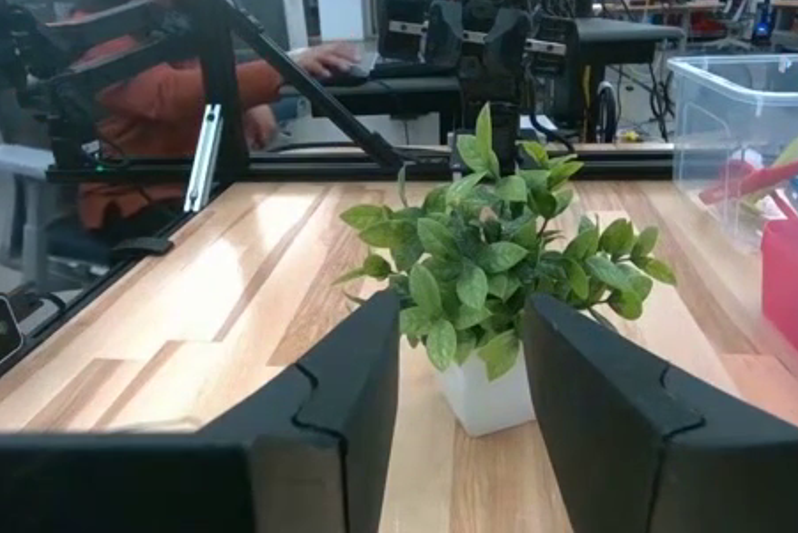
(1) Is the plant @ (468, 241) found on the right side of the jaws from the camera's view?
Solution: yes
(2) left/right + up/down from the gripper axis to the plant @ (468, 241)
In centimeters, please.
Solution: Right by 1.9cm and down by 5.8cm.
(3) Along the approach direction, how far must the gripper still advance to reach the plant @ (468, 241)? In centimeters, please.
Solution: Approx. 16.9cm.
